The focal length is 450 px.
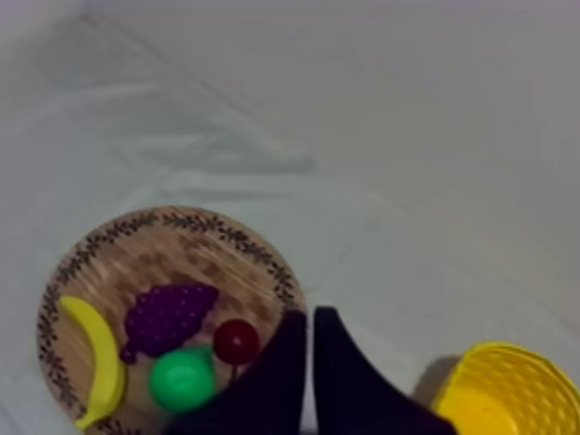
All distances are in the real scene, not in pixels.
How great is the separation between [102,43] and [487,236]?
28.83 inches

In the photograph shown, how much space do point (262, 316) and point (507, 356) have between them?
0.269 meters

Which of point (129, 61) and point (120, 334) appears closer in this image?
point (120, 334)

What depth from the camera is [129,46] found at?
2.457ft

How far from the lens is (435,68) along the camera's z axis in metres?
0.480

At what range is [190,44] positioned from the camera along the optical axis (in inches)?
27.07

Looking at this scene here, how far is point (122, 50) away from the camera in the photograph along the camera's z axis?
73.9 cm

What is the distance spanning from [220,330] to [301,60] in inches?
14.44

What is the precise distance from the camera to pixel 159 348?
1.370ft

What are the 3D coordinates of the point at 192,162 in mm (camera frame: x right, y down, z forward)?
(-135, -76, 612)

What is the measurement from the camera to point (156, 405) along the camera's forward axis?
416mm

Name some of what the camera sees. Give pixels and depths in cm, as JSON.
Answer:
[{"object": "grapes", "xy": [168, 315], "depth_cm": 43.1}, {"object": "basket", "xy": [545, 392], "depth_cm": 40.9}, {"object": "board", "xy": [175, 249], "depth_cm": 52.7}]

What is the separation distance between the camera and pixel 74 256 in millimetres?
493

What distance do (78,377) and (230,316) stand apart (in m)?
0.184

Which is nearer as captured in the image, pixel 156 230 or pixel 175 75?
pixel 156 230

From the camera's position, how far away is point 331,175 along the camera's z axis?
63.4 centimetres

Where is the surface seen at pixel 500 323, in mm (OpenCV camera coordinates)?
(274, 140, 533)

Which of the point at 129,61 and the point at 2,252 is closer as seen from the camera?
the point at 2,252
